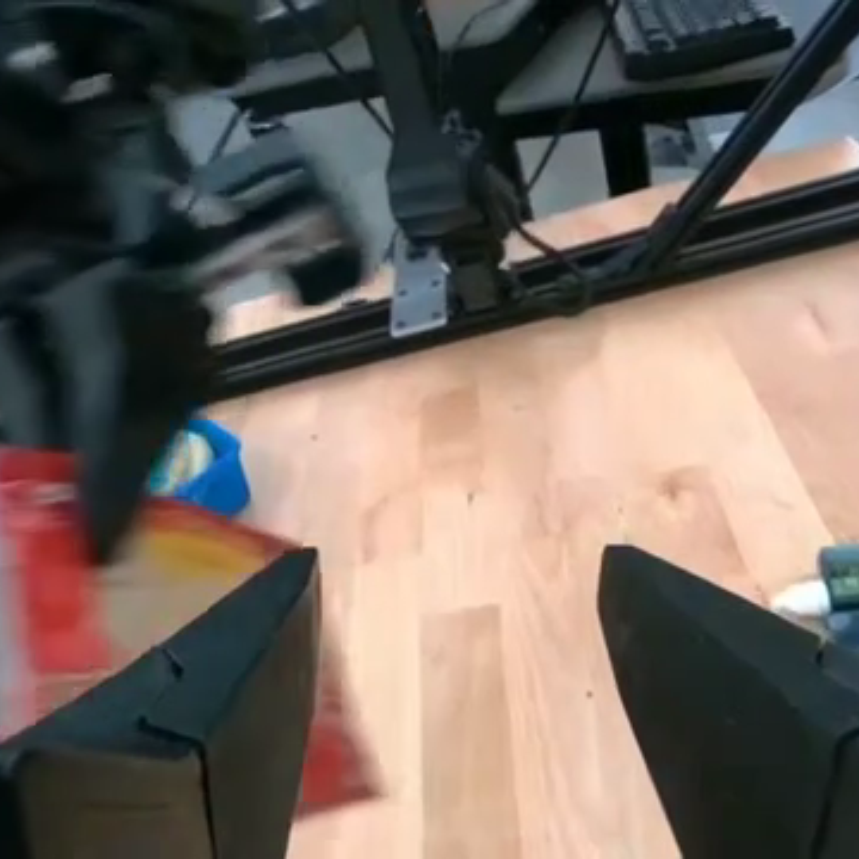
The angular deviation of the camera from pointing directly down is 50°.
